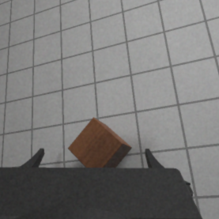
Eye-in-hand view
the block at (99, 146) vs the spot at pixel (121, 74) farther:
The spot at pixel (121, 74)
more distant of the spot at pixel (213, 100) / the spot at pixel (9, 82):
The spot at pixel (9, 82)
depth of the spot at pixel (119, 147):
154 millimeters
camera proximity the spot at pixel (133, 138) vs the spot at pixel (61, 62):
The spot at pixel (133, 138)
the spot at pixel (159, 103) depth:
185 millimeters
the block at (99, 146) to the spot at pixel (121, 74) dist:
76 millimeters
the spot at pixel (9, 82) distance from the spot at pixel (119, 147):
157 millimeters
